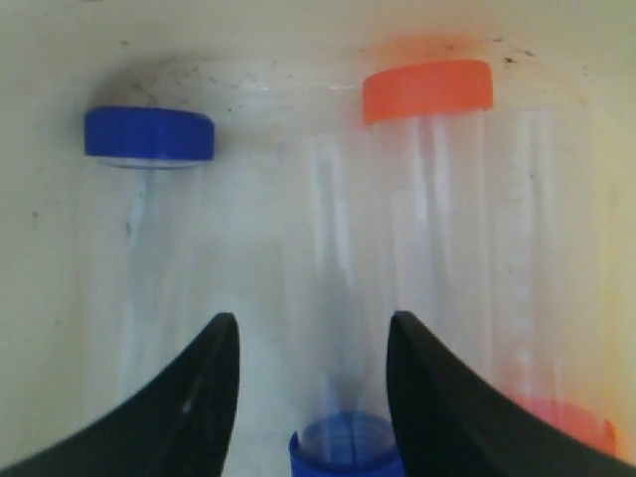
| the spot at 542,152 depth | 0.144m. |
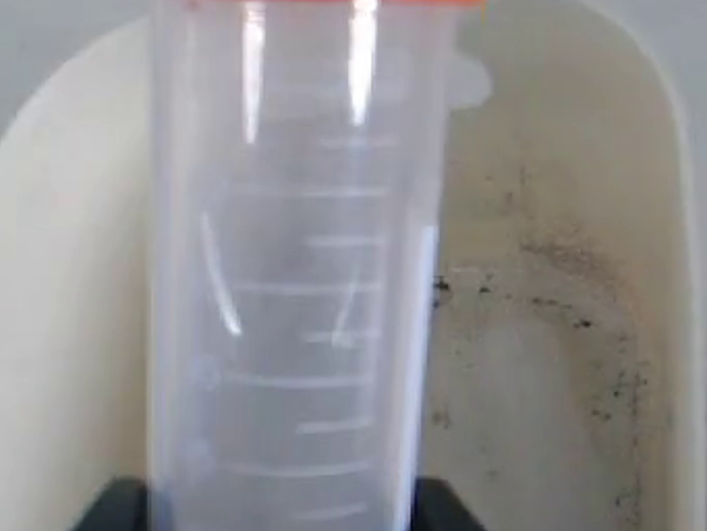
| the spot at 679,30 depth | 0.379m. |
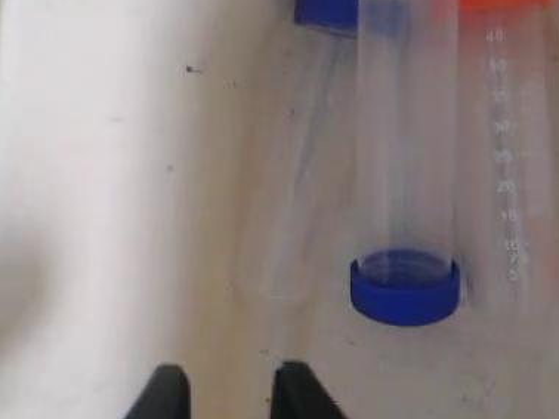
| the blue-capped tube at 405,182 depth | 0.247m. |
